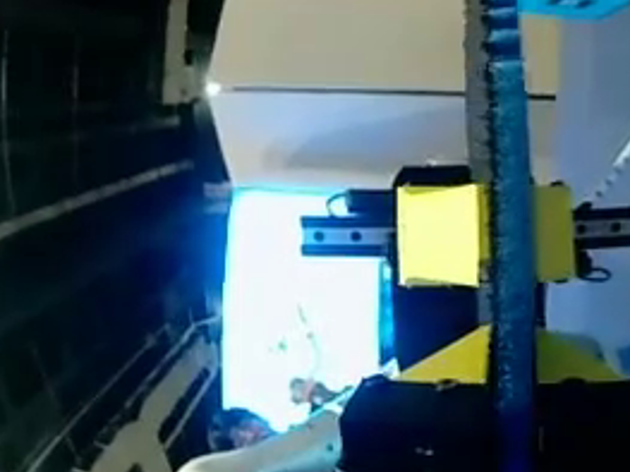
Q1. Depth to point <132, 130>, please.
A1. 4.96m

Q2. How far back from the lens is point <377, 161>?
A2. 2.03m

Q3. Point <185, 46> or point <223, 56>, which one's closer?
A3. point <223, 56>

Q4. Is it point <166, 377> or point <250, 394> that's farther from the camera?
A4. point <166, 377>

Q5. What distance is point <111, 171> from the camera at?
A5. 4.80m

